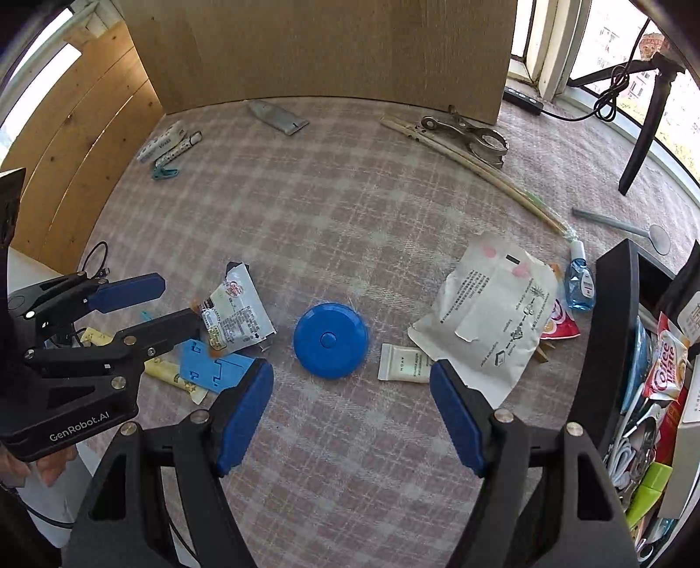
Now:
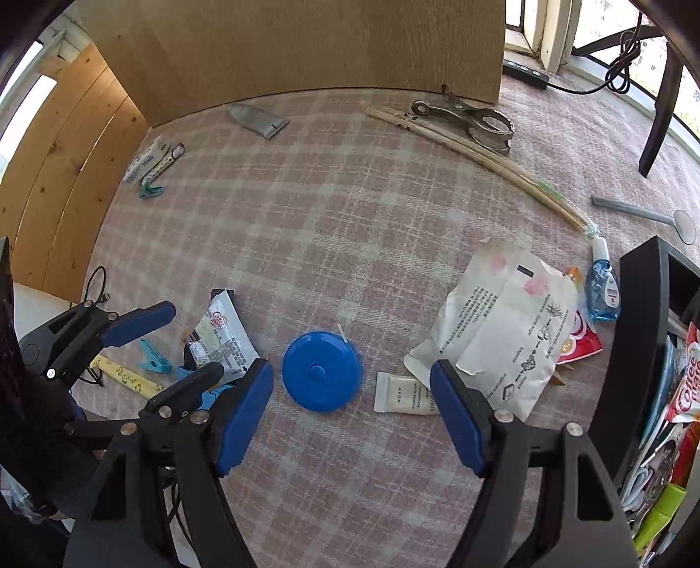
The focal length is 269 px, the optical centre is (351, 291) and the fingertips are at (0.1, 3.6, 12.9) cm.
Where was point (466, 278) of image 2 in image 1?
[462, 265]
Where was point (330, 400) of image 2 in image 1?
[338, 366]
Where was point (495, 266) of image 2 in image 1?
[487, 254]
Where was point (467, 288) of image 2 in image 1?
[463, 272]
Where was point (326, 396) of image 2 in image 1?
[334, 362]
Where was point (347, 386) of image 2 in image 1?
[354, 355]
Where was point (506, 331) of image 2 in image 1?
[497, 306]
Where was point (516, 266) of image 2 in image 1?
[505, 255]
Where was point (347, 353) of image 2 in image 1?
[357, 323]
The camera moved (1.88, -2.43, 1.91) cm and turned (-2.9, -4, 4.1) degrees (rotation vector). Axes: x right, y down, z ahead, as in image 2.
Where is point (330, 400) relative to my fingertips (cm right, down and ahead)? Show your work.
Match in image 1: (338, 366)
Lens distortion: too large to triangulate
Depth ≈ 14.5 cm
Right of the camera ≈ -1.2 cm
Down from the camera ≈ 6.3 cm
Offset = (right, down, depth) − fingertips = (-1.2, 6.3, 14.5) − (0.1, 3.6, 12.9) = (-1.3, 2.7, 1.6) cm
If I closed now, would that point be between the fingertips? no
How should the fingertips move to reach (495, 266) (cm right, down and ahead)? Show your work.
Match in image 1: (487, 254)
Lens distortion: noticeable, but triangulation still works here
Corrected for the turn = (487, 254) rotated by (2.9, 4, -4.1) degrees = (509, 227)
Parallax in y = 227 − 266 = -39 px
Pixels from centre = 227 − 291 = -64 px
Depth = (focal length × move down − pixels from centre × move ahead) ÷ parallax = (269 × (-2.43) − (-64) × 1.91) ÷ (-39) = (-653.67 − (-122.24)) ÷ (-39) = -531.43 ÷ (-39) = 13.6 cm
Right of the camera ≈ 8.1 cm
Down from the camera ≈ -1.4 cm
Offset = (right, down, depth) − fingertips = (8.1, -1.4, 13.6) − (0.1, 3.6, 12.9) = (8.0, -5.0, 0.7) cm
If I closed now, would that point be between the fingertips? no
